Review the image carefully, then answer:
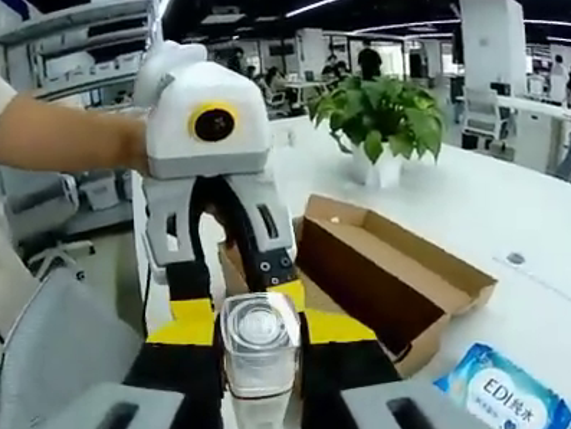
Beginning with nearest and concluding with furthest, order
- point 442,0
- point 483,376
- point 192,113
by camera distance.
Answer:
point 192,113, point 483,376, point 442,0

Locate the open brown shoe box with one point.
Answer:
(399, 272)

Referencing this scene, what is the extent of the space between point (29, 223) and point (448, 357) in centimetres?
211.4

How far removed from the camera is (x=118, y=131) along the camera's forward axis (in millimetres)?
242

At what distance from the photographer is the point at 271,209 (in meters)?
0.188

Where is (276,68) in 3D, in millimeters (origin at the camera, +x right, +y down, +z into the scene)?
(-142, -2945, 5636)

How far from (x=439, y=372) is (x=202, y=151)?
0.354 meters

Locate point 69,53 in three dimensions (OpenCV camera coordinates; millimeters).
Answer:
(-2715, -1965, 2703)

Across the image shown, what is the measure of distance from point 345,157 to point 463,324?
80.4 centimetres

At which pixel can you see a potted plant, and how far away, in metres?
(384, 121), 0.686 metres

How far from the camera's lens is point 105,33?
2.597 metres

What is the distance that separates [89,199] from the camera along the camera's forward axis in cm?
214.2

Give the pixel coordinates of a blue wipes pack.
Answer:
(512,395)

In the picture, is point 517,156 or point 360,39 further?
point 360,39

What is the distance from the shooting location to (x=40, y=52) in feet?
7.383

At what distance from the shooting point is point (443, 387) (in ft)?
0.777

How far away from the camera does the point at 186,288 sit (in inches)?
5.89

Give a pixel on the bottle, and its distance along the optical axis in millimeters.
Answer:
(261, 344), 97 millimeters

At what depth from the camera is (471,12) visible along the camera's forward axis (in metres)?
3.779

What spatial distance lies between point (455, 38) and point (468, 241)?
5.915 metres

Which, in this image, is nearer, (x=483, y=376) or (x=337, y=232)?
(x=483, y=376)
